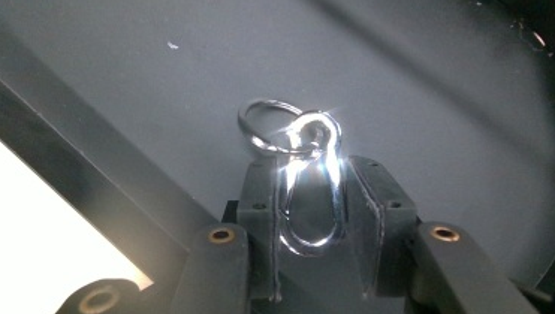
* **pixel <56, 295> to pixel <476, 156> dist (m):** 0.169
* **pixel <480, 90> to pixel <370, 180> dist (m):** 0.069
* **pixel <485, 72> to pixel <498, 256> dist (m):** 0.069
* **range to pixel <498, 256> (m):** 0.117
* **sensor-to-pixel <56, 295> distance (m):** 0.125
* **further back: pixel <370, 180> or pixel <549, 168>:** pixel <549, 168>
